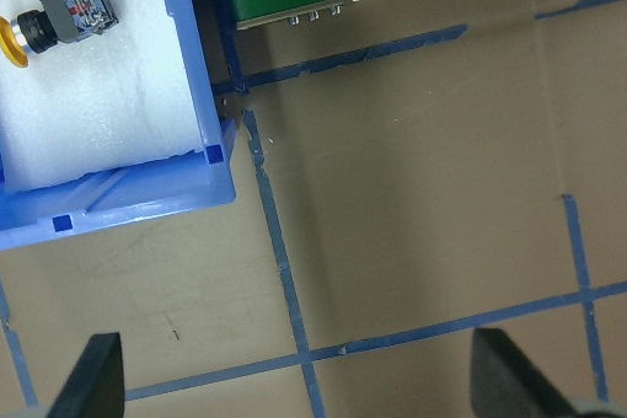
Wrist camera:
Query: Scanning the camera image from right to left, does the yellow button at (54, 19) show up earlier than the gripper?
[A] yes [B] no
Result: B
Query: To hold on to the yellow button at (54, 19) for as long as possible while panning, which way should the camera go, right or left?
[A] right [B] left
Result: B
